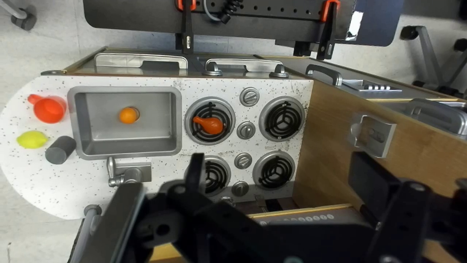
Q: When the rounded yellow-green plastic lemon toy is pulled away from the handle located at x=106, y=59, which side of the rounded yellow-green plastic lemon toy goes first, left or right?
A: left
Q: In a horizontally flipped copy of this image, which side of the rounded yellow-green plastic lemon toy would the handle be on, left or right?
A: left
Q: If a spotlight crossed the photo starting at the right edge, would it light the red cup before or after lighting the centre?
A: after
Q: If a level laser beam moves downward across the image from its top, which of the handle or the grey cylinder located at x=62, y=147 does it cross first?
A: the handle
